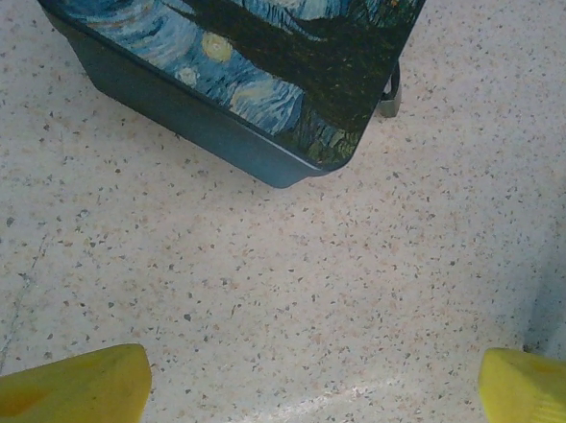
gripper lateral delta to the tin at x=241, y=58 (centimeters; use signs: + is right) = -2.8
the tin approach depth from fingertips (centimeters) = 8.8
wrist frame vert delta from the gripper's centerline to the tin (centimeters; count up as positive) = 6.7
